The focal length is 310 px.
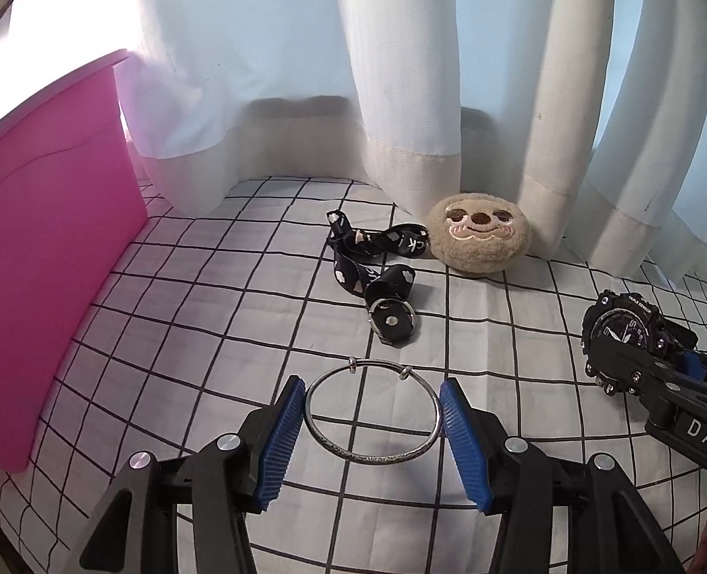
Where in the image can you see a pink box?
(42, 249)

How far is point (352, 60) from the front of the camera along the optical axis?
0.647 feet

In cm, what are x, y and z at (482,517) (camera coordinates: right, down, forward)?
(6.4, 11.8, 11.8)

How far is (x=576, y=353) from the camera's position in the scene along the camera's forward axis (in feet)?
0.582

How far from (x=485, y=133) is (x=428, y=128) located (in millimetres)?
100

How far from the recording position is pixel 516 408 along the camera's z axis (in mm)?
157

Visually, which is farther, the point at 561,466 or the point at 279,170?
the point at 279,170

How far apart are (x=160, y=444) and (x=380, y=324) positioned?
0.160 metres

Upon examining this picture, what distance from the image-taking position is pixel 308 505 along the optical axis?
128mm

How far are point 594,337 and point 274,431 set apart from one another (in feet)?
0.536

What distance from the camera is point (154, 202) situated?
1.017 feet

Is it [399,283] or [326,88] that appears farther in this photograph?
[326,88]

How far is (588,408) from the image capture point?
15.0cm

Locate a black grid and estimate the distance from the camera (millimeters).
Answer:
(220, 295), 217 millimeters

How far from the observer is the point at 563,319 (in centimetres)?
19.7

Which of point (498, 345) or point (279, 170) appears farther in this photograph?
point (279, 170)

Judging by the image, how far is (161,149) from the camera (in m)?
0.234

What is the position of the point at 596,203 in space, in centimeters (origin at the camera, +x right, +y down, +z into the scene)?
(20.4, -7.6, 20.0)

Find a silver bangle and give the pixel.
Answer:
(373, 415)

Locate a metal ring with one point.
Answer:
(309, 422)

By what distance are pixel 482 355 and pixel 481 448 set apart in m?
0.115
